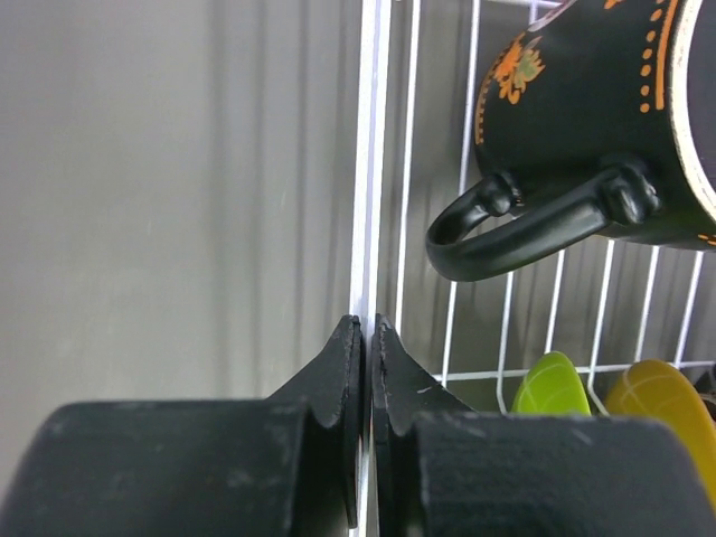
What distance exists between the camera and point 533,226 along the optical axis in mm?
133

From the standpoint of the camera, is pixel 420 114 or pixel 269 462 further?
pixel 420 114

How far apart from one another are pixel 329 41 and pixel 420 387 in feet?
0.589

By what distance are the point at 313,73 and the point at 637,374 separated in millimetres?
216

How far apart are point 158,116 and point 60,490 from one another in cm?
20.0

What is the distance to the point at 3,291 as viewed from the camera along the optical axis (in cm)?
19.8

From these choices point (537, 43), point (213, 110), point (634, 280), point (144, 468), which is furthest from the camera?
point (634, 280)

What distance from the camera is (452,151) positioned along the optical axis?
228 millimetres

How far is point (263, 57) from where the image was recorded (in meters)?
0.201

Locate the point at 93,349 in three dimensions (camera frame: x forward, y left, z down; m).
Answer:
(0.212, 0.132, 0.039)

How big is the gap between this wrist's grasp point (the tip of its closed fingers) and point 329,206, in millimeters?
90

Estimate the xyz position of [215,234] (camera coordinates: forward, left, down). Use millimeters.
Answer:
(212, 72, -17)

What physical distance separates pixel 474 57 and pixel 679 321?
0.215 metres

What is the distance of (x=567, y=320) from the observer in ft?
0.865

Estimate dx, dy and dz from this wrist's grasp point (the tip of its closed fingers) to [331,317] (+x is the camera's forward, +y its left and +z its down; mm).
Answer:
(84, 18, 6)

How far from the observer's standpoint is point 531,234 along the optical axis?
0.133 meters

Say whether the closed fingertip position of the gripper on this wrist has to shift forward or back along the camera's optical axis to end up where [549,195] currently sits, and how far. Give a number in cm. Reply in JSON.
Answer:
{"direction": "forward", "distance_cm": 2.0}

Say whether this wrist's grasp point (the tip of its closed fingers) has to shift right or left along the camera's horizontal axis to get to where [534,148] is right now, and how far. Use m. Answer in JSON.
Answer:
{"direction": "right", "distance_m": 0.064}

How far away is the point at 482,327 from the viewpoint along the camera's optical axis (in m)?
0.253

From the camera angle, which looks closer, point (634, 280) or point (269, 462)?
point (269, 462)

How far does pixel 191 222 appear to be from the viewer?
209 millimetres

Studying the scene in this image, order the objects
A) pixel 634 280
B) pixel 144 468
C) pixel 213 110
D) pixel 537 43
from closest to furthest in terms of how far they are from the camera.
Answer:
pixel 144 468, pixel 537 43, pixel 213 110, pixel 634 280

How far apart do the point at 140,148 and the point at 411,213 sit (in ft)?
0.438

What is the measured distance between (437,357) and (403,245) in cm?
6.9

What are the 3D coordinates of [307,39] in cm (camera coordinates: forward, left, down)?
(20.3, 2.6, -10.7)

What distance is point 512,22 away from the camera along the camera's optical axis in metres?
0.220

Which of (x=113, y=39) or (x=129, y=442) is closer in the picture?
(x=129, y=442)
